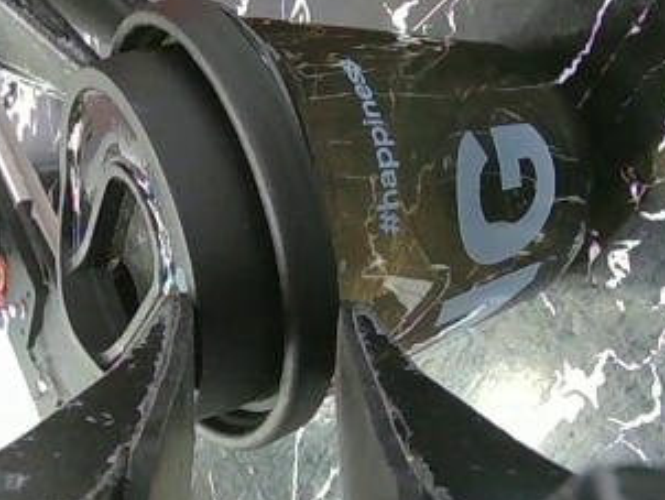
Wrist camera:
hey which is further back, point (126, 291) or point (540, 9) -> point (540, 9)
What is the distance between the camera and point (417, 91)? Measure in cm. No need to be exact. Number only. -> 16
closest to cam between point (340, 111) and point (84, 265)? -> point (340, 111)
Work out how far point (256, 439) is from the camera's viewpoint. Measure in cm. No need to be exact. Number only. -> 15
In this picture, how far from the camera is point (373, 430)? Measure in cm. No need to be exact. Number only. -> 9
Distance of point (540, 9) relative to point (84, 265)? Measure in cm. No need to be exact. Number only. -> 12
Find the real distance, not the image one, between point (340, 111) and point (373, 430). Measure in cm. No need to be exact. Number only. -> 7
